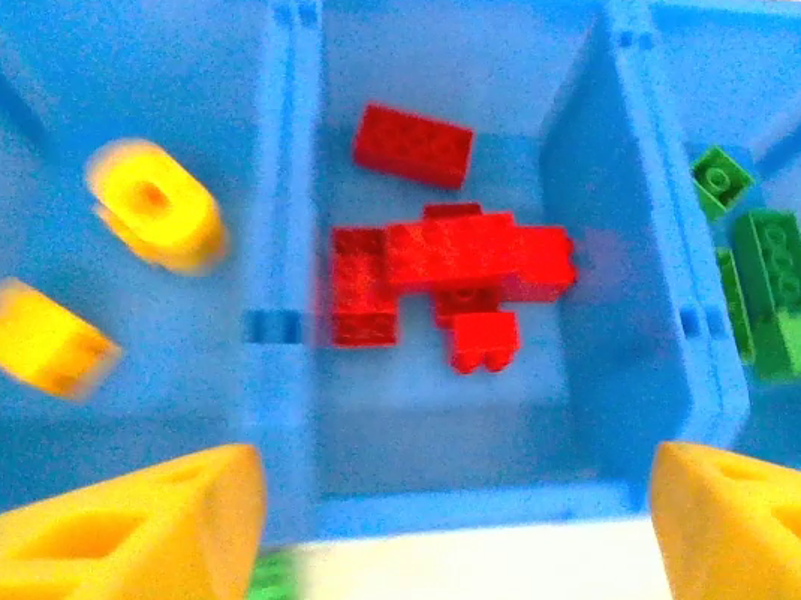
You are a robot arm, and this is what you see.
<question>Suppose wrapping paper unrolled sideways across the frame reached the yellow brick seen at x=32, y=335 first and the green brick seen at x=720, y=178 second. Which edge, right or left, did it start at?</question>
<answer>Left</answer>
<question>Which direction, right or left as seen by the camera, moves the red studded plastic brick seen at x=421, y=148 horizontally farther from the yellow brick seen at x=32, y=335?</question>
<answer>Right</answer>
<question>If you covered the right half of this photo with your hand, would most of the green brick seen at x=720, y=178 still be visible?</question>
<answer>No</answer>
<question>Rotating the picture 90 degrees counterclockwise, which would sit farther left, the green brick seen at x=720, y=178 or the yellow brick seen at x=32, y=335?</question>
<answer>The green brick</answer>
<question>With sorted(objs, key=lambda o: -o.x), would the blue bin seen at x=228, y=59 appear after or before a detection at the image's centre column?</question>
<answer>After</answer>
